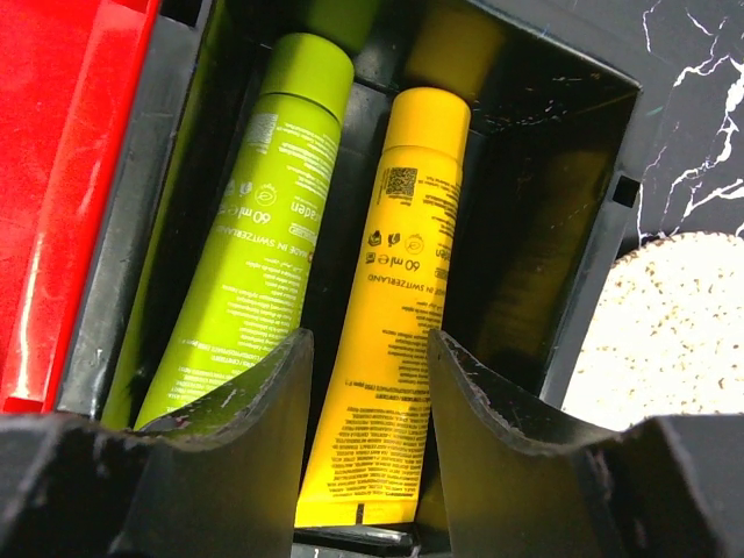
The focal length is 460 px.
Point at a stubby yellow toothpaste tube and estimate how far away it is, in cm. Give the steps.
Location: (363, 476)
Edge pixels: (352, 525), (448, 94)
Span in the image = sqrt((448 - 352)^2 + (525 - 94)^2) = 442 px
Physical span: about 14.7 cm
Depth = focal length * physical span / span in the image = 460 * 14.7 / 442 = 15.3 cm
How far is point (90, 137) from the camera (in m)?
0.089
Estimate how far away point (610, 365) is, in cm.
21.2
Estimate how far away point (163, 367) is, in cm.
13.4
